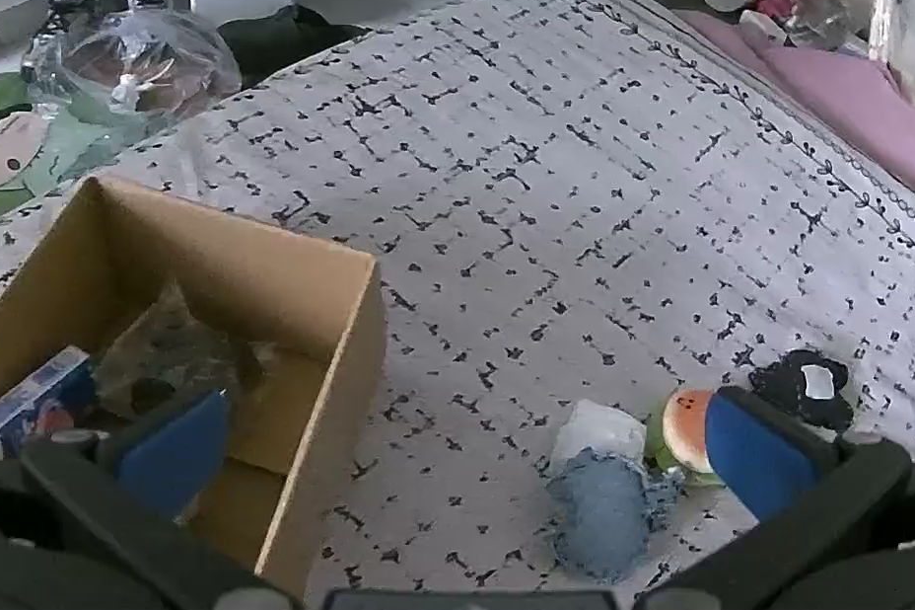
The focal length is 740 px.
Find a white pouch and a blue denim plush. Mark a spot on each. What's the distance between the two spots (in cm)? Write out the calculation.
White pouch: at (600, 428), depth ≈ 34.3 cm
Blue denim plush: at (600, 512), depth ≈ 31.2 cm
Difference in the image plane ≈ 3.2 cm
Depth difference = 34.3 - 31.2 = 3.1 cm
Straight-line distance = √(difference in the image plane² + depth difference²) = √(3.2² + 3.1²) = 4.5 cm
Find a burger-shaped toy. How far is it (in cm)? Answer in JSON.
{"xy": [679, 428], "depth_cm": 34.9}
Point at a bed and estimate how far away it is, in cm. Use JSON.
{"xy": [576, 172], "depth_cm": 50.1}
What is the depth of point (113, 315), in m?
0.362
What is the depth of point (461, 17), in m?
0.589
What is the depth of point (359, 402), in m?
0.320
